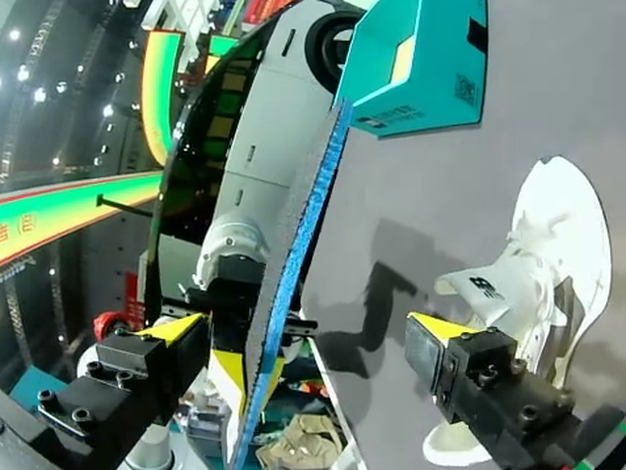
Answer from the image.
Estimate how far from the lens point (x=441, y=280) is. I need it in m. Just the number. 0.15
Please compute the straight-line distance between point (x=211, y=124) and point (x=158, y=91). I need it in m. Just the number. 3.13
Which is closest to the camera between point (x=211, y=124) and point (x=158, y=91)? point (x=211, y=124)
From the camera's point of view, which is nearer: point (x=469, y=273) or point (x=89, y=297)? point (x=469, y=273)
